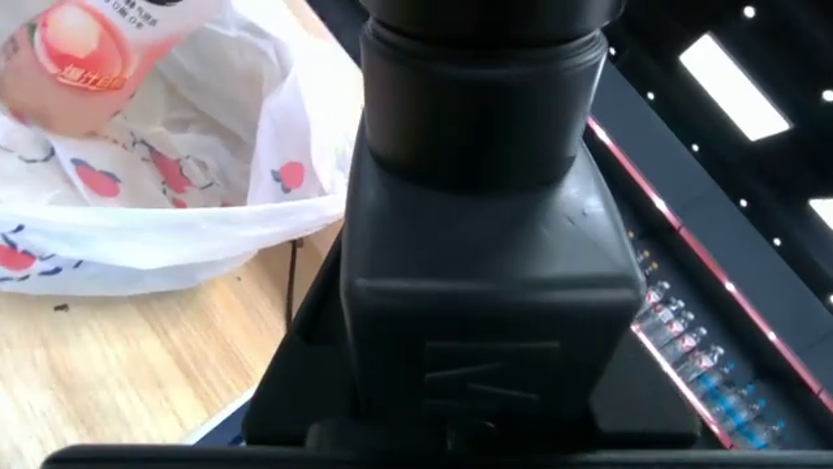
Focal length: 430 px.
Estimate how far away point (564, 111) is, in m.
0.06
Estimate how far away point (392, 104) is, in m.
0.06
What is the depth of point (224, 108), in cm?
41.5
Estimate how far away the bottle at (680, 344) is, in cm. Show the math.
Real size ~ 20.0 cm
Endpoints: (665, 357), (703, 328)
Size in the image = sqrt((703 - 665)**2 + (357 - 328)**2) = 48 px
Distance = focal length * real size / size in the image = 430 * 20.0 / 48 = 179.2 cm
